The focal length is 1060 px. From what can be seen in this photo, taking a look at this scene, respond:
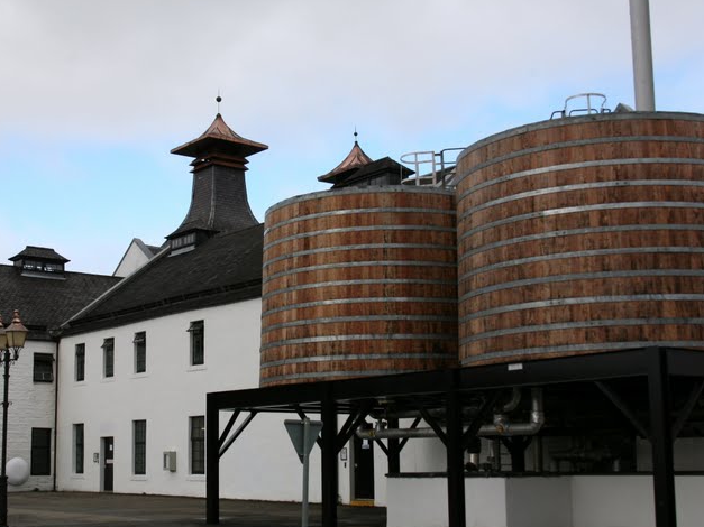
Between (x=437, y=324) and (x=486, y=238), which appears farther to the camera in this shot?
(x=437, y=324)

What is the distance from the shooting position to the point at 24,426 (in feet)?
129

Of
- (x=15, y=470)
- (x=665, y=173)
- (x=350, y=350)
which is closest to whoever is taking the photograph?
(x=665, y=173)

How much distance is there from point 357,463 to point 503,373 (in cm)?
1258

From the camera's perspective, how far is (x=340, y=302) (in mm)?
18130

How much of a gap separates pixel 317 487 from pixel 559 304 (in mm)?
14592

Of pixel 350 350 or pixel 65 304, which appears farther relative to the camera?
pixel 65 304

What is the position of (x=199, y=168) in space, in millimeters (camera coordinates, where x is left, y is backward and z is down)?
(7011, -48180, -4356)

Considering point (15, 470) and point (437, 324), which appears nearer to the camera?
point (437, 324)

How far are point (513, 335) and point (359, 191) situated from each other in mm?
4835

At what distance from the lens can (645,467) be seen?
1903cm

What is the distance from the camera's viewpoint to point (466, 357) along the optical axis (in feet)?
51.8

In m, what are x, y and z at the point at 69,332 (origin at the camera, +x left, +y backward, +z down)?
(10.97, -40.27, 2.68)

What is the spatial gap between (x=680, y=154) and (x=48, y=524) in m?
14.5

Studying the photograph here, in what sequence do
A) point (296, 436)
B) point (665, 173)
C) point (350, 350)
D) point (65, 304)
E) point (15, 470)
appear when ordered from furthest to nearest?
point (65, 304), point (15, 470), point (350, 350), point (665, 173), point (296, 436)

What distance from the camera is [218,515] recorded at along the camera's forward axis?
21.5 m

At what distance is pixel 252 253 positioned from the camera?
33.4 meters

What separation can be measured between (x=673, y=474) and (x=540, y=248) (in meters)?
3.45

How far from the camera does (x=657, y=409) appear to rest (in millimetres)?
13117

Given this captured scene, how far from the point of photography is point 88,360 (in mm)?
38860

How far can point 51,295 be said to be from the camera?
143 ft

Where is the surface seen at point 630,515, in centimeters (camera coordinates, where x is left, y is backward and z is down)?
(-434, -1679, 395)

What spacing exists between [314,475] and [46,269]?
2224 centimetres
